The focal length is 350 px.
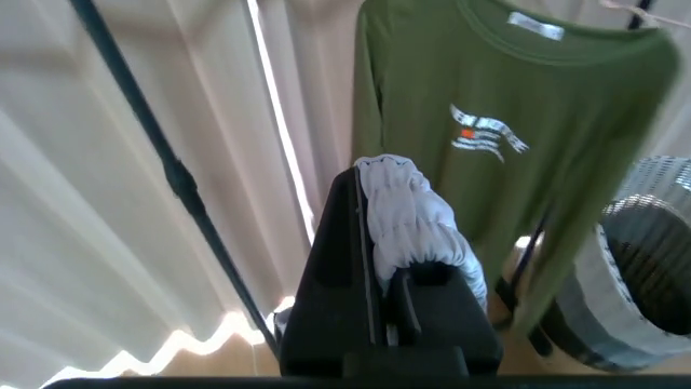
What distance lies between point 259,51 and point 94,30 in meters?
0.253

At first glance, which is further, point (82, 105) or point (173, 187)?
point (82, 105)

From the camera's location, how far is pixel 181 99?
62.1 cm

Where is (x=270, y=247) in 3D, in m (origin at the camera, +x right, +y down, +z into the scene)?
(-0.199, 0.159, 1.005)

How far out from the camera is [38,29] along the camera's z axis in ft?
1.654

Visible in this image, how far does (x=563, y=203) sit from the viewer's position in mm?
543

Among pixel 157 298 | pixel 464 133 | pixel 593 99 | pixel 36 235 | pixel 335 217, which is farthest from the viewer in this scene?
pixel 157 298

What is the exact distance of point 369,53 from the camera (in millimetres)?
608

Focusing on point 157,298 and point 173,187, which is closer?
point 173,187

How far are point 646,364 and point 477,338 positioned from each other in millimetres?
1076

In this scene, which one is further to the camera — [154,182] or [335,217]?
[154,182]

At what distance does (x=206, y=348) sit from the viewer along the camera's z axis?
1.155 meters

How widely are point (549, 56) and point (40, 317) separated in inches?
47.58

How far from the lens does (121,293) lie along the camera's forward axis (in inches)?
37.81

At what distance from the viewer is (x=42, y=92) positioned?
53.3 centimetres

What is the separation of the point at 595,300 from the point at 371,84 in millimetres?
682

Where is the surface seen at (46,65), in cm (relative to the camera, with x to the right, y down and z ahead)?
(-43.5, -18.6, 52.6)

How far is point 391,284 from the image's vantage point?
0.087m

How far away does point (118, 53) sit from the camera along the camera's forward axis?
367 mm

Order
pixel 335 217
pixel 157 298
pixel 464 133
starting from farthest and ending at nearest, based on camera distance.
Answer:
pixel 157 298, pixel 464 133, pixel 335 217

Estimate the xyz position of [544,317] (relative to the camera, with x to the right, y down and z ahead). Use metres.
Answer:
(0.609, 0.376, 1.048)

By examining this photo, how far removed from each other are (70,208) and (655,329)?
1118mm

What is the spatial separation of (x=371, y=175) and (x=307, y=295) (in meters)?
0.046
